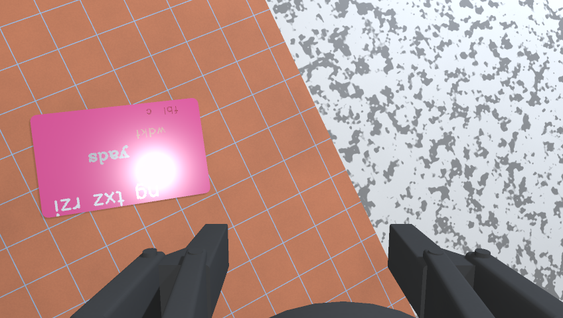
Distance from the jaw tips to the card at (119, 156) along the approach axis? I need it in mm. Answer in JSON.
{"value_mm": 47}
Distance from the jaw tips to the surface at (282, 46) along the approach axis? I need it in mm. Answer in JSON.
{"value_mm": 80}
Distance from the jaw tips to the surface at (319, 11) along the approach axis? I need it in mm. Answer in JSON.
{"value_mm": 91}
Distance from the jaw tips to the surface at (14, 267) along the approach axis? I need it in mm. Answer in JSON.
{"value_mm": 26}
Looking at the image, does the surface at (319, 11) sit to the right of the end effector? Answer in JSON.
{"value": true}
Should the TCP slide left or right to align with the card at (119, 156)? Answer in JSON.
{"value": "left"}
